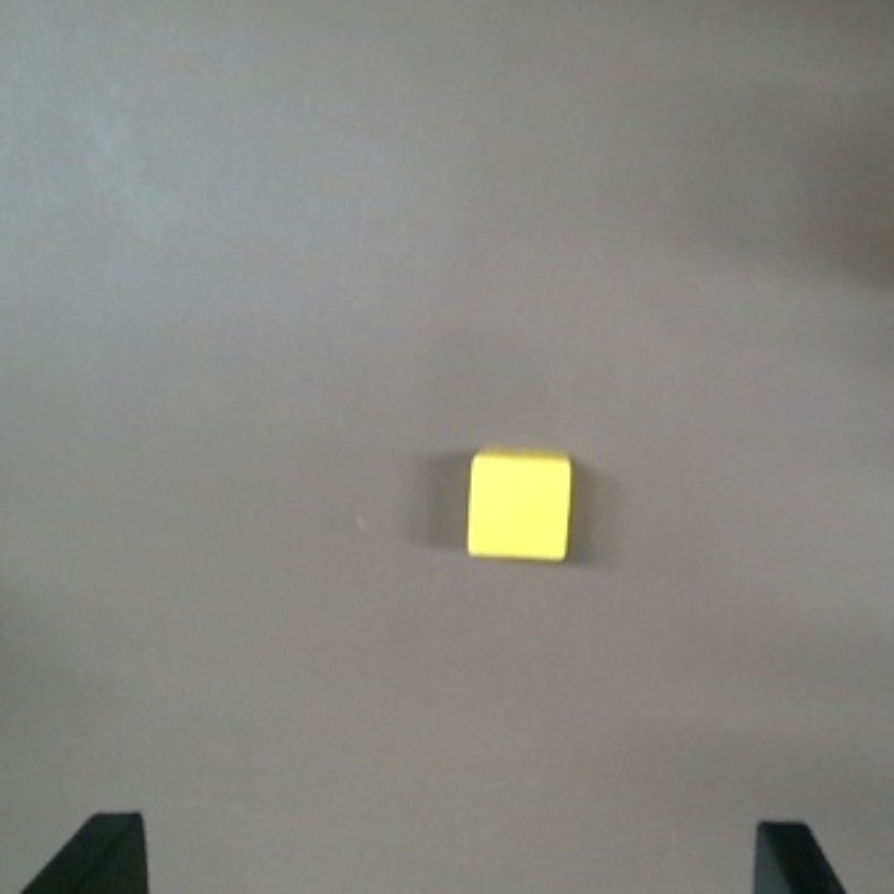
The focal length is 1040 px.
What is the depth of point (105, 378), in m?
0.57
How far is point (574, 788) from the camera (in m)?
0.59
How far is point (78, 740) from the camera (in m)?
0.59
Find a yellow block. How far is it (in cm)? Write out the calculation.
Position in the image: (517, 491)
Edges: (516, 559), (523, 452)
Span in the image = √((523 − 516)² + (559 − 452)²) = 107 px
Actual span ≈ 5.4 cm
Depth = focal length × actual span / span in the image = 1040 × 5.4 / 107 = 52.5 cm
